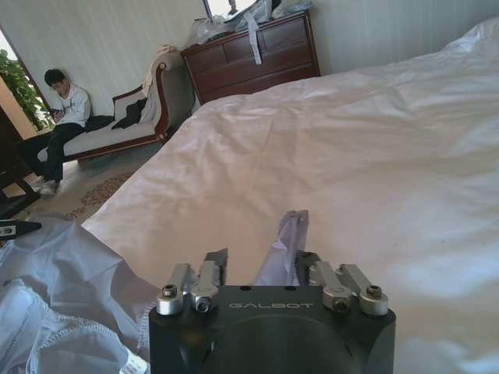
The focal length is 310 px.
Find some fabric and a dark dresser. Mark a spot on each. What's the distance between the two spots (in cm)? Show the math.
Fabric: pixel (75, 107), depth ≈ 360.2 cm
Dark dresser: pixel (224, 69), depth ≈ 279.4 cm
Gap across the image ≈ 183.5 cm
Depth gap = 360.2 - 279.4 = 80.8 cm
Straight-line distance = √(gap across the image² + depth gap²) = √(183.5² + 80.8²) = 200.5 cm
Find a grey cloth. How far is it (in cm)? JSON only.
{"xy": [66, 270], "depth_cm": 32.1}
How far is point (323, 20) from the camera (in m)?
2.887
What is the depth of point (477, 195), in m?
0.399
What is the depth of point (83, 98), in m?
3.623
